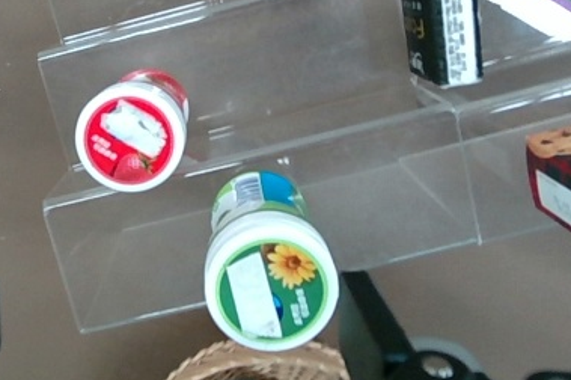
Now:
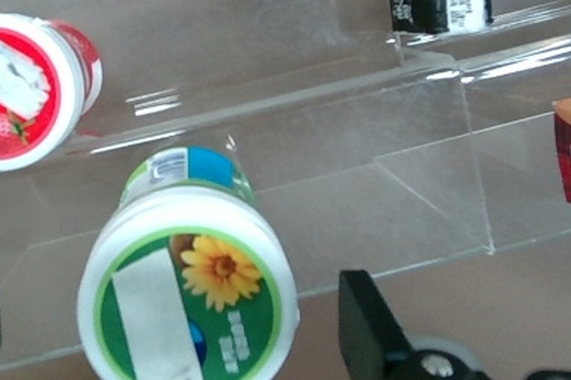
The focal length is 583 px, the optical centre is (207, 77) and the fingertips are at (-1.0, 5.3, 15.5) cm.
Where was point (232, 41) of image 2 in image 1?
[286, 81]
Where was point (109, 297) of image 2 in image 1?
[224, 280]
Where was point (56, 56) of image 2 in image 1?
[170, 114]
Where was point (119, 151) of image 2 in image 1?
[210, 172]
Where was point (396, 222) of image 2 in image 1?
[409, 222]
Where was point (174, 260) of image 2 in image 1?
[263, 259]
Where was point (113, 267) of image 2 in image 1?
[227, 263]
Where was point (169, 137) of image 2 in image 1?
[245, 162]
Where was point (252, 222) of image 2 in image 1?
[309, 234]
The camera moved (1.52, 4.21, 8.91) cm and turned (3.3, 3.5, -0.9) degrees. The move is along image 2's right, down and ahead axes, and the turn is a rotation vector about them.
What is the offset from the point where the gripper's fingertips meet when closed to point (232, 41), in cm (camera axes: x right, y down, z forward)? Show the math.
Match in image 1: (286, 81)
Lens distortion: small
Without the rotation = (286, 81) rotated by (-3.3, -3.5, 0.9) degrees = (250, 115)
Disparity in y = 115 - 41 = 74 px
Pixels from centre = 115 - 77 = 38 px
Depth = (focal length * move down - pixels from centre * move ahead) / disparity = (583 * 4.21 - 38 * 8.91) / 74 = (2454.43 - 338.58) / 74 = 2115.85 / 74 = 28.6 cm
Right of the camera = (x - centre x) * depth / focal length = (232 - 207) * 28.6 / 583 = 1.2 cm
Down from the camera = (y - centre y) * depth / focal length = (41 - 77) * 28.6 / 583 = -1.8 cm
Offset = (right, down, depth) - fingertips = (1.2, -1.8, 28.6) - (-1.0, 5.3, 15.5) = (2.2, -7.1, 13.1) cm
Is that point where the fingertips would close? no
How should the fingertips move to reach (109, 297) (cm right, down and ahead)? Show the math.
Match in image 1: (224, 280)
Lens distortion: small
Without the rotation = (224, 280) rotated by (-3.3, -3.5, 0.9) degrees = (185, 318)
Disparity in x = 185 - 109 = 76 px
Pixels from centre = 185 - 207 = -22 px
Depth = (focal length * move right - pixels from centre * move ahead) / disparity = (583 * 1.52 - (-22) * 8.91) / 76 = (886.16 - (-196.02)) / 76 = 1082.18 / 76 = 14.2 cm
Right of the camera = (x - centre x) * depth / focal length = (109 - 207) * 14.2 / 583 = -2.4 cm
Down from the camera = (y - centre y) * depth / focal length = (297 - 77) * 14.2 / 583 = 5.4 cm
Offset = (right, down, depth) - fingertips = (-2.4, 5.4, 14.2) - (-1.0, 5.3, 15.5) = (-1.4, 0.1, -1.3) cm
Is that point where the fingertips would close? yes
